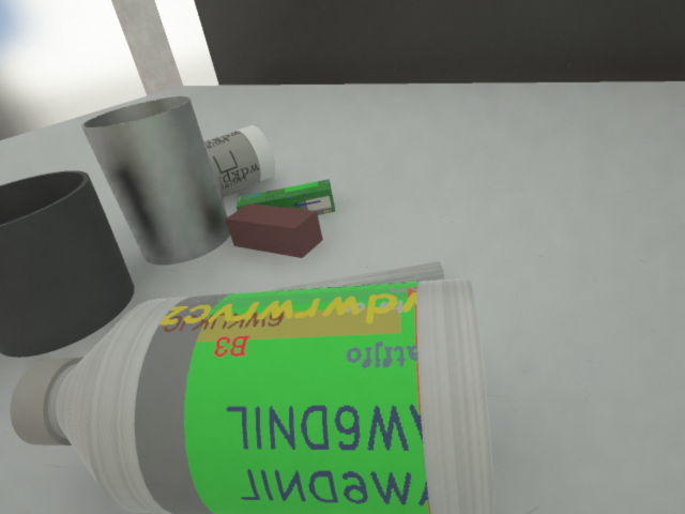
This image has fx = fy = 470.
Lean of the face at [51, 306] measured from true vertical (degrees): 3 deg
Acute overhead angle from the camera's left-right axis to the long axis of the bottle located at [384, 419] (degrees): 8 deg
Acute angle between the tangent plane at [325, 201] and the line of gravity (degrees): 0 deg
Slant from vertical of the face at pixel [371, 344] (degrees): 71 deg
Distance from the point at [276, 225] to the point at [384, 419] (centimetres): 20.0 cm
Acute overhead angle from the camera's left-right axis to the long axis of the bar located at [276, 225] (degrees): 32 deg
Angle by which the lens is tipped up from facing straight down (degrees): 60 deg
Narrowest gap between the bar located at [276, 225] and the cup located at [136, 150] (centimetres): 1.1 cm
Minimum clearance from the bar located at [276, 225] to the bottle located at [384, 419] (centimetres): 11.1 cm
